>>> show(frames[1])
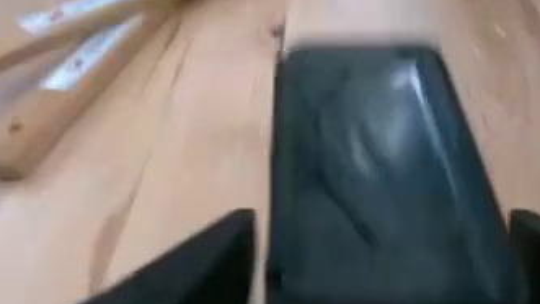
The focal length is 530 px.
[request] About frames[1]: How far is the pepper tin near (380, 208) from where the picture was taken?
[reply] About 0.077 m.
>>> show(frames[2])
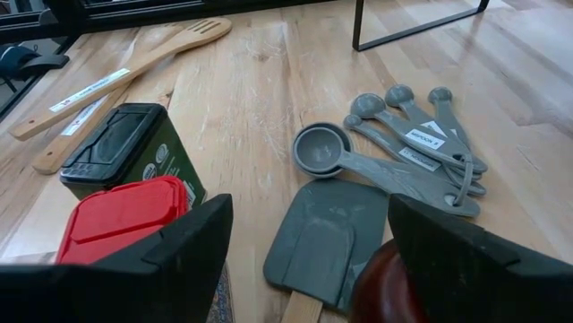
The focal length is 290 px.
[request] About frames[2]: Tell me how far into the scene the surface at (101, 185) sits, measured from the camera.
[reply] About 0.130 m.
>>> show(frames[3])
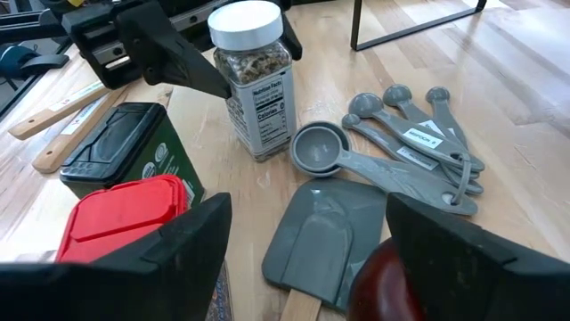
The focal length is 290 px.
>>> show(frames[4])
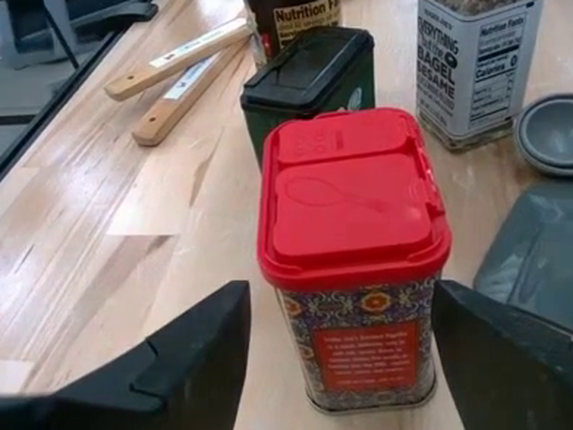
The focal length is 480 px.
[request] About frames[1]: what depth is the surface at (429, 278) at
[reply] About 0.068 m.
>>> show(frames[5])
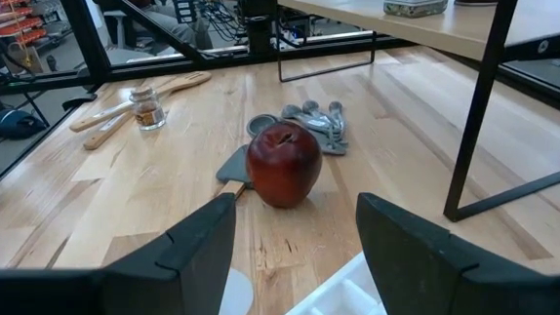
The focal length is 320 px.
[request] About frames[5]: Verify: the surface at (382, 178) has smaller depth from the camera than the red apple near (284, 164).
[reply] No.
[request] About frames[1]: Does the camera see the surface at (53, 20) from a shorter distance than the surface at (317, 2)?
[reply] Yes.
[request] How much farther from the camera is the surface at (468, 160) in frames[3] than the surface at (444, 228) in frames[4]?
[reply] 0.083 m.
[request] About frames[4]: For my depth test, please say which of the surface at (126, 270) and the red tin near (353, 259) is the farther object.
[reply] The surface at (126, 270).
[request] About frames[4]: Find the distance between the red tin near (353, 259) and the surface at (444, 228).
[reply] About 0.023 m.
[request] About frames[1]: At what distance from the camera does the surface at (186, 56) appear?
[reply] About 0.248 m.
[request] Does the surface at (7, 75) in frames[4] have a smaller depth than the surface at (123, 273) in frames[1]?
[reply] No.
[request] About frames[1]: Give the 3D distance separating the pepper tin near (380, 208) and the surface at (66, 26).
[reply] About 0.199 m.
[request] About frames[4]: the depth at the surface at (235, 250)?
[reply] About 0.230 m.
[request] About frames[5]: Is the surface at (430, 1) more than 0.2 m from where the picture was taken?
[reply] Yes.
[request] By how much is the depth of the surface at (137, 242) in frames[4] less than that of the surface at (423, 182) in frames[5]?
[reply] 0.068 m.
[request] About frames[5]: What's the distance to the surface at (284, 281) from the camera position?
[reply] About 0.234 m.
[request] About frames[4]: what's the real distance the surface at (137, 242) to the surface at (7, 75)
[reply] About 2.492 m.
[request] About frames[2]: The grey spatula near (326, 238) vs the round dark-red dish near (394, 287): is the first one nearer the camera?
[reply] No.
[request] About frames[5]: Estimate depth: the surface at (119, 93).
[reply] About 0.633 m.
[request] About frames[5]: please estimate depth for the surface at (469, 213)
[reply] About 0.276 m.
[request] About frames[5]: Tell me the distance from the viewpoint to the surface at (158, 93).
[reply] About 0.581 m.
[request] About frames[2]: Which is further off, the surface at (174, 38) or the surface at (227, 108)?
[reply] The surface at (174, 38).
